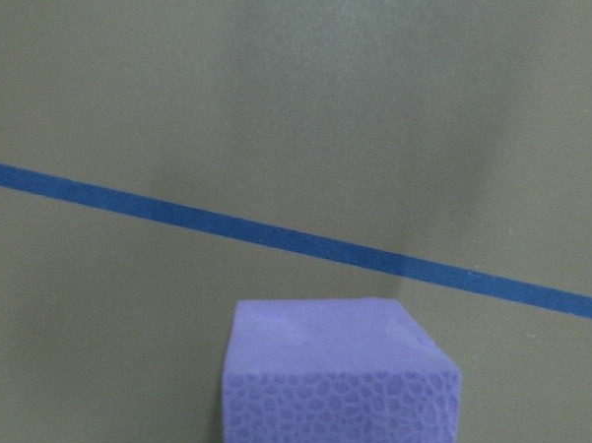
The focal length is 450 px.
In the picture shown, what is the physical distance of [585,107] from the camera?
0.207 metres

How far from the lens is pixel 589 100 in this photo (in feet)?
0.676

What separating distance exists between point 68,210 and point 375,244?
0.466 feet

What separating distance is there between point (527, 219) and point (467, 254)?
0.105ft

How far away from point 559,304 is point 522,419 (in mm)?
60

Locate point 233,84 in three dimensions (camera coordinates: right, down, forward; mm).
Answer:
(-28, -61, 202)

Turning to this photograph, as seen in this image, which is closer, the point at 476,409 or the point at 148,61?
the point at 148,61

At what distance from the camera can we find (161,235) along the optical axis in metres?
0.209

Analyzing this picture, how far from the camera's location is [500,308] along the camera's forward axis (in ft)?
0.711

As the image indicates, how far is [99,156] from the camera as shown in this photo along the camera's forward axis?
0.204m

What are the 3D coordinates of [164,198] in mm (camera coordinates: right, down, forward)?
(-60, -11, 207)

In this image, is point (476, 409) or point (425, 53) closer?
point (425, 53)

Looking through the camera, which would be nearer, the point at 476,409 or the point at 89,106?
the point at 89,106

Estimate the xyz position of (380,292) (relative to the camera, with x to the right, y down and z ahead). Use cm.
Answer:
(4.0, 3.4, 21.5)

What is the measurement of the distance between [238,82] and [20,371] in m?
0.171

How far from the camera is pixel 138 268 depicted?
0.690 ft

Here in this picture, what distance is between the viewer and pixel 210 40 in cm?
19.9

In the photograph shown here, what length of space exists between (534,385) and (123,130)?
22.9cm

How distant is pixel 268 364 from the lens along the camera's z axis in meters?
0.128

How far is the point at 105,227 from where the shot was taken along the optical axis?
20.8 cm

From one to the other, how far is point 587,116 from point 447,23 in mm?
77
